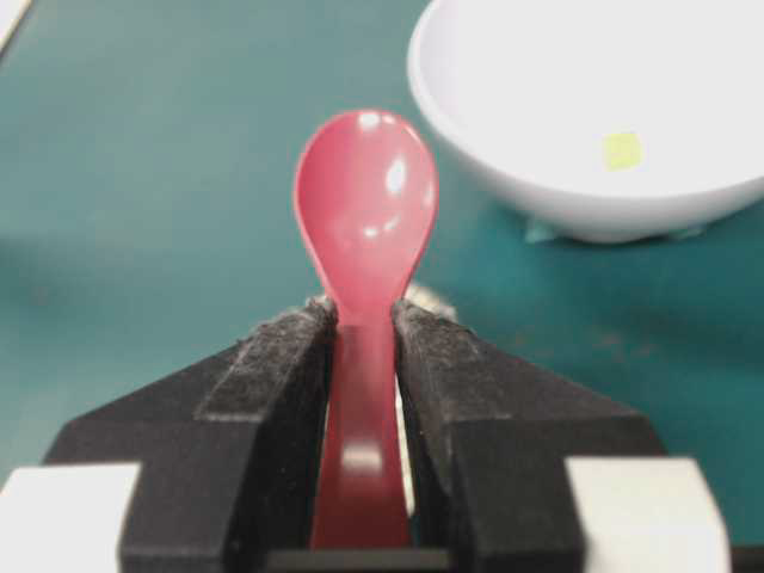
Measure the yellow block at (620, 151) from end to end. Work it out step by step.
Actual size: about 1.3 cm
Endpoints: (604, 151), (640, 151)
Size in the image = 640 - 604 = 36 px
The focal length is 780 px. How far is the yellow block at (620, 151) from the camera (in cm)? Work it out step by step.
Depth = focal length * actual size / size in the image = 780 * 1.3 / 36 = 28.2 cm
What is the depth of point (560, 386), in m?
0.099
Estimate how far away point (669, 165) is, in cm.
32.1
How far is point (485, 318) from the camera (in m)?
0.291
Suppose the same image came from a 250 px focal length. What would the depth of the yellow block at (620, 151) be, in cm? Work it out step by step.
Depth = focal length * actual size / size in the image = 250 * 1.3 / 36 = 9.0 cm
